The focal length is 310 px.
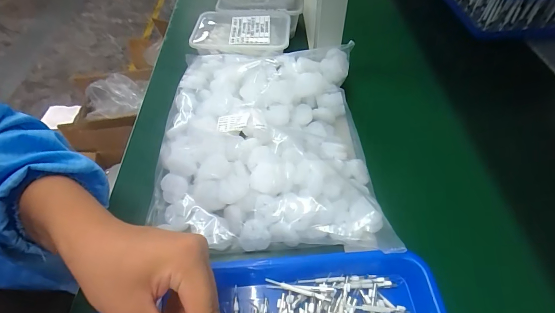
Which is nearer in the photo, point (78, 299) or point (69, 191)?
point (69, 191)

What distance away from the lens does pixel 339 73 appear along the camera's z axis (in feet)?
1.626

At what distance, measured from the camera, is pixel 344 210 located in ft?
1.222

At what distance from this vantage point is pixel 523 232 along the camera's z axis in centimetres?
61.8

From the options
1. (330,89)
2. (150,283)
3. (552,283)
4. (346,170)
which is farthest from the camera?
(552,283)

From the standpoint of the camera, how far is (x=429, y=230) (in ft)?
2.237

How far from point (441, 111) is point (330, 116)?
0.265 m

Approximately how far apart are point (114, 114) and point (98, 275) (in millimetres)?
695

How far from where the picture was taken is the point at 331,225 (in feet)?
1.131

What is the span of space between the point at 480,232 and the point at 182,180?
1.981 feet

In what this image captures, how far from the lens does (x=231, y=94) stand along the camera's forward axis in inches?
18.44

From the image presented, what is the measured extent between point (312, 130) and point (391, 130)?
234 mm

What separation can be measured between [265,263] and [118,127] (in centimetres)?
63.8

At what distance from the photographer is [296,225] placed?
356mm

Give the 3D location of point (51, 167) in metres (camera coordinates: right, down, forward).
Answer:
(-0.203, 0.010, 0.278)

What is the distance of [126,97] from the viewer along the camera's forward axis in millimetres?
821

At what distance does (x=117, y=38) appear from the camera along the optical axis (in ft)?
5.250

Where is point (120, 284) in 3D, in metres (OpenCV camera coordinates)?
(-0.109, 0.089, 0.215)

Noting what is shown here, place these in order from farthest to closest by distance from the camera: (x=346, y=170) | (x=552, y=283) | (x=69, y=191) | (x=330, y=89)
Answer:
(x=552, y=283) > (x=330, y=89) > (x=346, y=170) > (x=69, y=191)

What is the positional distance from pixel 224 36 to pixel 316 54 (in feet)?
0.564

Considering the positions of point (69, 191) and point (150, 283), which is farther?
point (69, 191)

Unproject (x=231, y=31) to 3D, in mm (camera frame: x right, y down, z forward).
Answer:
(-82, -223, 554)

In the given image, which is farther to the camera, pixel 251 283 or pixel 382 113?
pixel 382 113
